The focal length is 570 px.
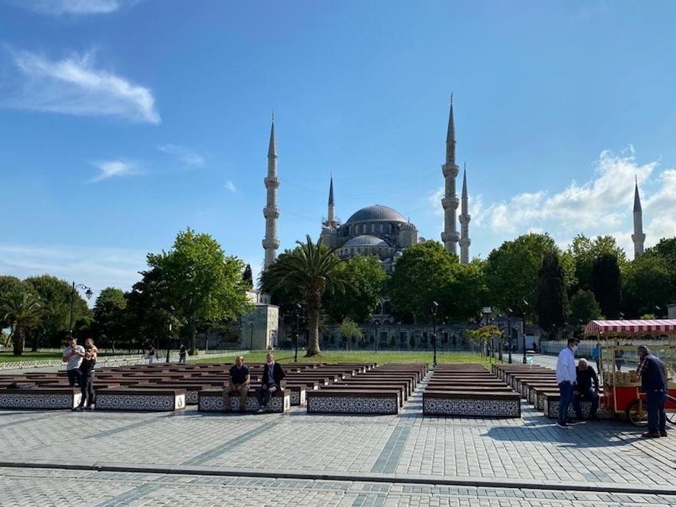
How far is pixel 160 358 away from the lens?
137ft

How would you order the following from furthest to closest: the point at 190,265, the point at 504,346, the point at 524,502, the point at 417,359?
the point at 504,346 > the point at 190,265 > the point at 417,359 > the point at 524,502

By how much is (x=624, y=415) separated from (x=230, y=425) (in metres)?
7.65

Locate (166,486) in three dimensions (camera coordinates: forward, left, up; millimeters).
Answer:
(6770, 2015, -2744)

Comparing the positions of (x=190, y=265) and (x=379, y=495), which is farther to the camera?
(x=190, y=265)

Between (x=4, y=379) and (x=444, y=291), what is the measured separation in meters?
54.3

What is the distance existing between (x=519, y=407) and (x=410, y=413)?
230 cm

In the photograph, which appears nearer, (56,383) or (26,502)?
(26,502)

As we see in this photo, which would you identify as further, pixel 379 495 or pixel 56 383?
pixel 56 383

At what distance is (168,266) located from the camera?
45031 millimetres

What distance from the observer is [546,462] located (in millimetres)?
7666

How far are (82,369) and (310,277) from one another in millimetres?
24317

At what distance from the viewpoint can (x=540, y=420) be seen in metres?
11.3

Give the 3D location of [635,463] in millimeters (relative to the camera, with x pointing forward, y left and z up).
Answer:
(7586, -4008, -2831)

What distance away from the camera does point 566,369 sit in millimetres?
10707

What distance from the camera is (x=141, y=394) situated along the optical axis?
43.0 feet

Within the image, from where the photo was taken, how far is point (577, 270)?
67.6m

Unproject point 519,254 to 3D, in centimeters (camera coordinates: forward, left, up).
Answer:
(6395, -2055, -10)

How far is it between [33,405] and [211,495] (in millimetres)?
9243

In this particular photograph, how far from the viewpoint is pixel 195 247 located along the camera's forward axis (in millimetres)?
45828

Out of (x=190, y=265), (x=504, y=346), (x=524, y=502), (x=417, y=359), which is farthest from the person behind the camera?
(x=504, y=346)

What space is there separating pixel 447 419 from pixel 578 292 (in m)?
54.4

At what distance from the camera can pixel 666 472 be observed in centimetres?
709
